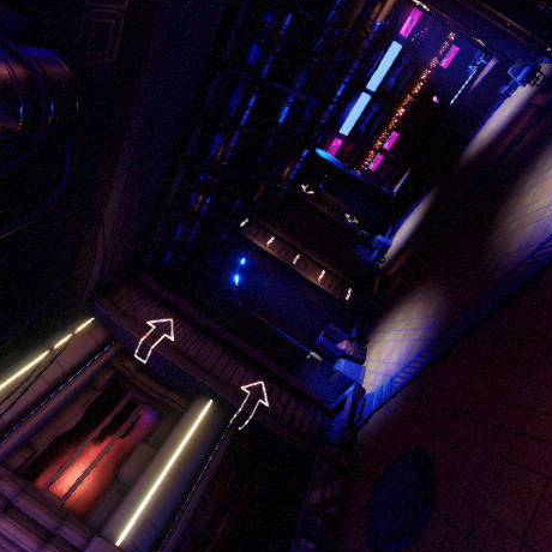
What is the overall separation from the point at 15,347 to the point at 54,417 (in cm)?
273

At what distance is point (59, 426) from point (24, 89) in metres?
8.64

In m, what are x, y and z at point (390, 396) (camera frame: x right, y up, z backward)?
(3.28, -3.44, -11.04)

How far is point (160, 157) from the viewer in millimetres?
10831

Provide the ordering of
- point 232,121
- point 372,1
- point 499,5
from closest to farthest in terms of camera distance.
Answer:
point 232,121
point 499,5
point 372,1

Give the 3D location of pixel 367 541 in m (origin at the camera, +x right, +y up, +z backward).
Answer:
(1.88, -5.43, -7.94)

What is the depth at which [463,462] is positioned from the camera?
6.86 meters

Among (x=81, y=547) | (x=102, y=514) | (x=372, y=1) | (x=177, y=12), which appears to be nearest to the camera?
(x=177, y=12)

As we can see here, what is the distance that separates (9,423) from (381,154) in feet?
177

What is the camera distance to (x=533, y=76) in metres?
15.8

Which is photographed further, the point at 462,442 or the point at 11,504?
the point at 11,504

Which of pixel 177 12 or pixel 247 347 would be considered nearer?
pixel 177 12

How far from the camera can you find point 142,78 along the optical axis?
7.94 metres

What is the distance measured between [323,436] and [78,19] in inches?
526

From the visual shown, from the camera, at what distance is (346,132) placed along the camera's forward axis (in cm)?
4128

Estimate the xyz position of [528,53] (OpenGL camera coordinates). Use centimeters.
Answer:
(1275, 1125, -1915)

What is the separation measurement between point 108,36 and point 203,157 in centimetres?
553

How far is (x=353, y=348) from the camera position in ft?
50.9

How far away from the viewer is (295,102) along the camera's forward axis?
40.7ft

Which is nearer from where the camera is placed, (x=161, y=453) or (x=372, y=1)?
(x=161, y=453)

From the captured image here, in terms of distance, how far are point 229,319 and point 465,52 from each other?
163ft

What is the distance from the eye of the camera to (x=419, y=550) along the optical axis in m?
6.56

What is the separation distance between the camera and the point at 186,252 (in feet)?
49.4
